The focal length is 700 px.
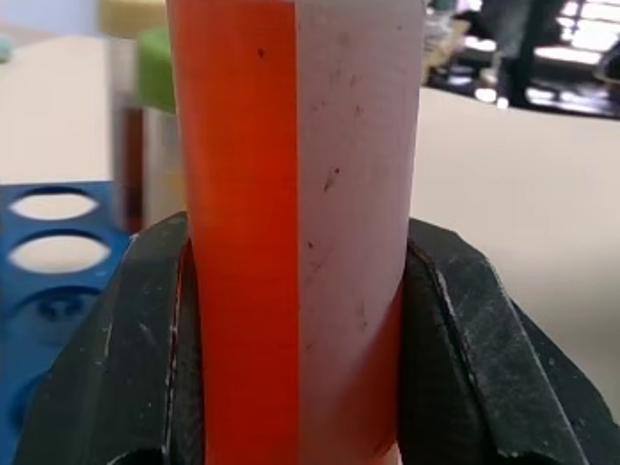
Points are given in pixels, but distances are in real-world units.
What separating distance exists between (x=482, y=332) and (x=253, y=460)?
0.03 metres

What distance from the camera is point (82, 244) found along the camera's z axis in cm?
22.2

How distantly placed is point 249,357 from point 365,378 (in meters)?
0.01

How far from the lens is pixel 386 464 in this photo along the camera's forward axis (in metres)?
0.09

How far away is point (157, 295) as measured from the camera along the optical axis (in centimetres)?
7.1

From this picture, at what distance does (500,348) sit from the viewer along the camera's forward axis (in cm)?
6.8

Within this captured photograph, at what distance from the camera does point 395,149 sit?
71 millimetres

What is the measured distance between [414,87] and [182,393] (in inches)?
1.49

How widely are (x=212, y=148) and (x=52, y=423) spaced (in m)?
0.03

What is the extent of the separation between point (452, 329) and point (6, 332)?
5.17 inches

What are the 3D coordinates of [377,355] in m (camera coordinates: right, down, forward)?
(0.007, 0.013, 0.080)

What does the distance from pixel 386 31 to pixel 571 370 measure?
0.04m

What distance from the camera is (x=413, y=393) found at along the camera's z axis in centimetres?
7.9

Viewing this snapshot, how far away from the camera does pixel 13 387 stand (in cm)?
14.9

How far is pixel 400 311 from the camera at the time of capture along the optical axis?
0.08 m

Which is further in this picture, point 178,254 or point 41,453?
point 178,254

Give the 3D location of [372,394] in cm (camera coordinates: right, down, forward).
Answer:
(0.7, 1.8, 8.1)

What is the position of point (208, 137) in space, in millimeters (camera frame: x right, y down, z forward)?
(-10, -10, 70)

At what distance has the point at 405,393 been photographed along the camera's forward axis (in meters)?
0.08
